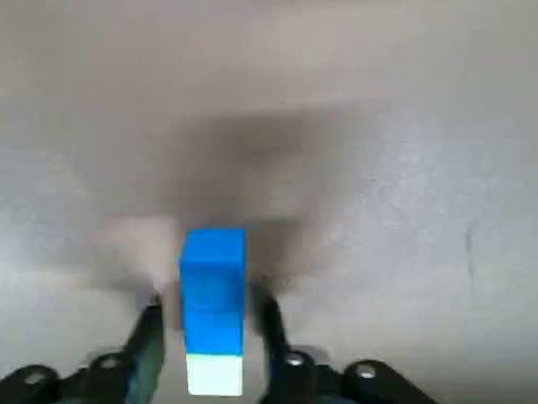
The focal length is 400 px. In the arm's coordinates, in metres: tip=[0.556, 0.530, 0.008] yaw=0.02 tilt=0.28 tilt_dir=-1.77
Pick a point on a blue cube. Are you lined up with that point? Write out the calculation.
Blue cube: at (211, 277)
Where the gripper would land: (215, 321)
Error right in the image ~ 0.003 m
Error up in the image ~ 0.037 m
Image right, in the arm's axes = (cos(yaw), sin(yaw)) = (cos(0.02), sin(0.02)) = (1.000, 0.020)
Image up, in the arm's axes = (-sin(yaw), cos(yaw)) = (-0.020, 1.000)
Move = error right * image right + error up * image up = 0.003 * (1.000, 0.020) + 0.037 * (-0.020, 1.000) = (0.002, 0.037) m
New position = tip + move = (0.556, 0.530) + (0.002, 0.037) = (0.558, 0.567) m
Distance to move = sqrt(0.002**2 + 0.037**2) = 0.037 m
Lined up (within 0.02 m)? 0.037 >= 0.02, so no
